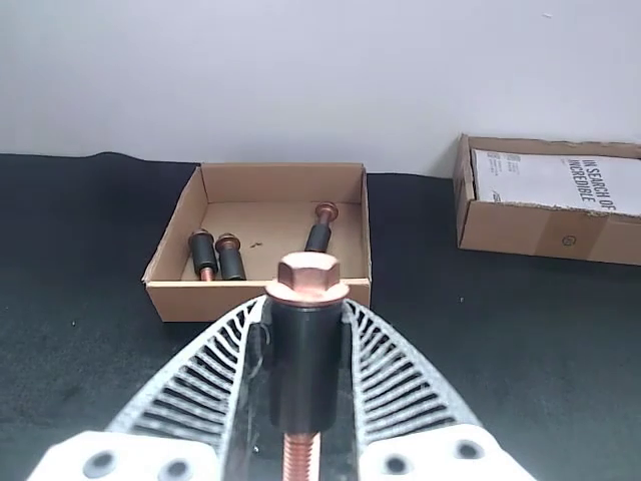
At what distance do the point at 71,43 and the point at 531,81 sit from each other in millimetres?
428

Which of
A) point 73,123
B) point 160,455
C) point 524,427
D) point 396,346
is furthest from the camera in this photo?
point 73,123

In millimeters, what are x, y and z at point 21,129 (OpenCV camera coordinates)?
(-329, -116, 511)

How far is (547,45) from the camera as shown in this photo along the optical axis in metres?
0.38

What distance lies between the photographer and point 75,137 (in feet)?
1.67

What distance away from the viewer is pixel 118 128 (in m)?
0.49

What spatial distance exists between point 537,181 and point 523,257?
2.49 inches

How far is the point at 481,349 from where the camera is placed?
31.5 centimetres

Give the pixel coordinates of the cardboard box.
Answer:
(250,294)

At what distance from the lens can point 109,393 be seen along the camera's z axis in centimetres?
29.4

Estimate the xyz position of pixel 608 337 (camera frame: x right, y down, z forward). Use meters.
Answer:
(0.203, 0.072, 0.317)

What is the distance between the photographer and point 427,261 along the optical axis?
38.3 cm

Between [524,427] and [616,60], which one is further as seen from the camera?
[616,60]

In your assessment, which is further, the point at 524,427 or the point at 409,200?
the point at 409,200

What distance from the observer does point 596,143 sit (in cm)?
40.3

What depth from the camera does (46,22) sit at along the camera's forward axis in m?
0.43

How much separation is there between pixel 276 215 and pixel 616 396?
0.29m

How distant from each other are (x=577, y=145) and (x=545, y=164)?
3.8 cm
